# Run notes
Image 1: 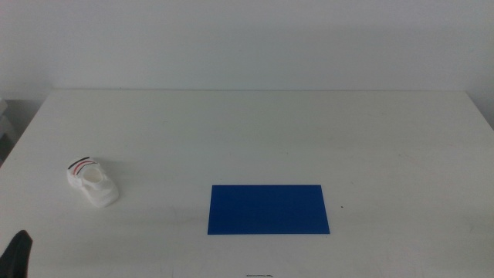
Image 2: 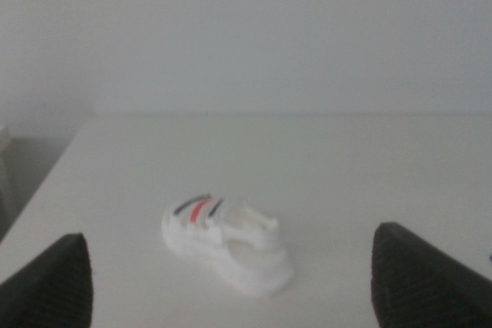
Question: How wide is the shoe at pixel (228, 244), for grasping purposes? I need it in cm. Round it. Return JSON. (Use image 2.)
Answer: {"estimate_cm": 6}

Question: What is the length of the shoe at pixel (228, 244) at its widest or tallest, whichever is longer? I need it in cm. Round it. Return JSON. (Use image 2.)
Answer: {"estimate_cm": 11}

